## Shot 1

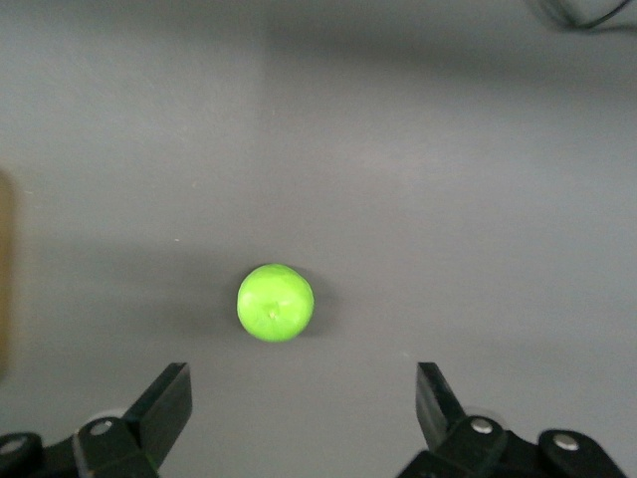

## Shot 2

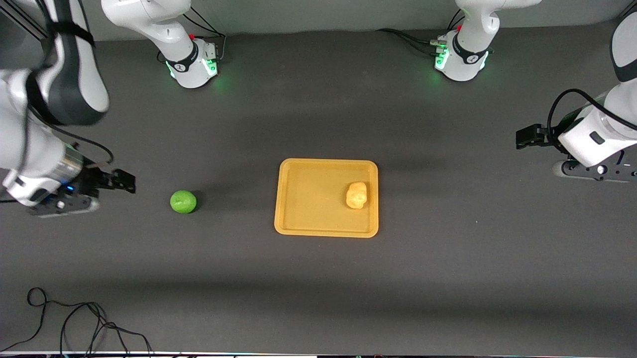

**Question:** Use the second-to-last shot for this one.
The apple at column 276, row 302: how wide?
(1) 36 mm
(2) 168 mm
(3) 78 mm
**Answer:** 3

